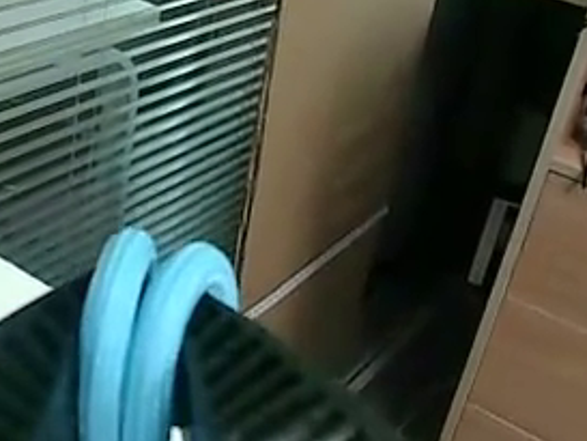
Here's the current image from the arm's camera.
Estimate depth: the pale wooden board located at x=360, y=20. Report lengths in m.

1.50 metres

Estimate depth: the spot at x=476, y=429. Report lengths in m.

1.54 metres

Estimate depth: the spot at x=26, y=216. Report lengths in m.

1.05 metres

